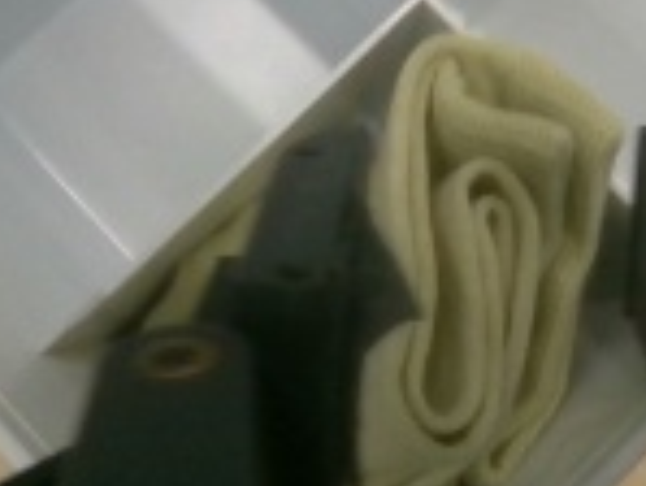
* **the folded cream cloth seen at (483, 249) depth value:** 10.9 centimeters
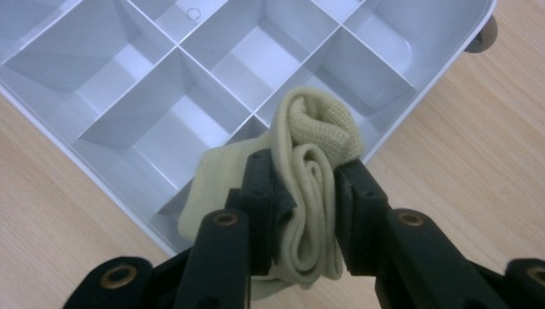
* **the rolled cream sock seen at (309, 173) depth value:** 8.8 centimeters
